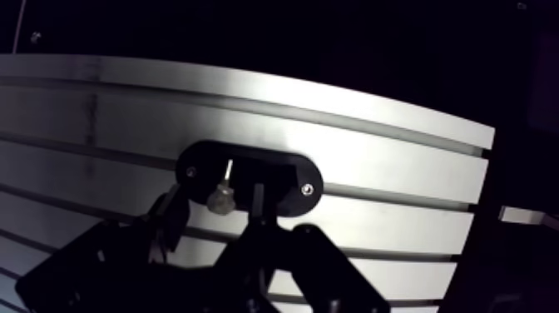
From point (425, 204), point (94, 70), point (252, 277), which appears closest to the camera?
point (252, 277)

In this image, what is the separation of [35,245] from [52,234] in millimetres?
34

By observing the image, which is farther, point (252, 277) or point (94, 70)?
point (94, 70)

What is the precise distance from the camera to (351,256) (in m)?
0.25

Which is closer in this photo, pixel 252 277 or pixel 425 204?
pixel 252 277

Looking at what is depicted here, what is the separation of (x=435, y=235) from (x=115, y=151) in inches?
10.70

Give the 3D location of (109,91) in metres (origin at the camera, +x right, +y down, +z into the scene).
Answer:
(-0.126, -0.056, 0.213)

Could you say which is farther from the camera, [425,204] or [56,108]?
[425,204]

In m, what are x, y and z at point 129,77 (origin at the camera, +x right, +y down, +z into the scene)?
(-0.107, -0.064, 0.208)

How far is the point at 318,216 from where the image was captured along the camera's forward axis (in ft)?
0.78

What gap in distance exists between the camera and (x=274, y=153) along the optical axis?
0.22 m

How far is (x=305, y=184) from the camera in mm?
219

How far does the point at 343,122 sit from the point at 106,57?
183 millimetres

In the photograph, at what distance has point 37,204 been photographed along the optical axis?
0.735 ft

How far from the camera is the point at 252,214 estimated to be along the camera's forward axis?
145 millimetres

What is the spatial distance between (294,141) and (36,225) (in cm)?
24.4

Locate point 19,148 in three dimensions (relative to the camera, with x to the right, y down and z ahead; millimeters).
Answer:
(-225, -15, 213)

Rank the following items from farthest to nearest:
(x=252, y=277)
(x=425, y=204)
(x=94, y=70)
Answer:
(x=425, y=204) → (x=94, y=70) → (x=252, y=277)

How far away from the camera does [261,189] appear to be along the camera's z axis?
0.17m

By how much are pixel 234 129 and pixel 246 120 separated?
10mm

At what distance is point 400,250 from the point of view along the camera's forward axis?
9.70 inches

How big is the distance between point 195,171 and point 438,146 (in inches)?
7.48

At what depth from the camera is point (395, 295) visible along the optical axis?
0.26m
